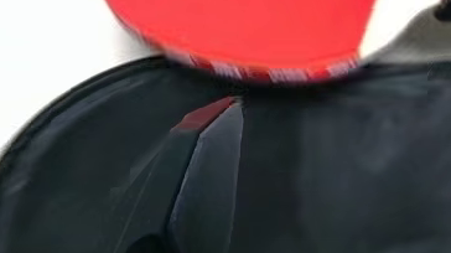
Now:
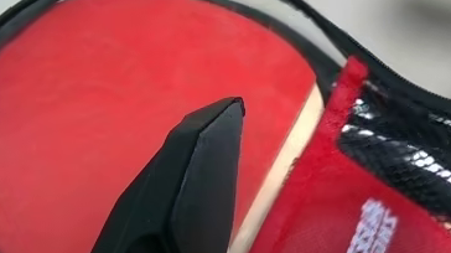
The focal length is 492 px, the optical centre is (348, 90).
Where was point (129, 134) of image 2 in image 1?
out of view
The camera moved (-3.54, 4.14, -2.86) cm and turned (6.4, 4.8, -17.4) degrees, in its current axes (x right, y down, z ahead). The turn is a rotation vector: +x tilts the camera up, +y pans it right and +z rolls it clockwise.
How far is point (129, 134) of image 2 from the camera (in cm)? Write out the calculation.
Same point in image 1: out of view, so can't triangulate
Depth ≈ 21.5 cm
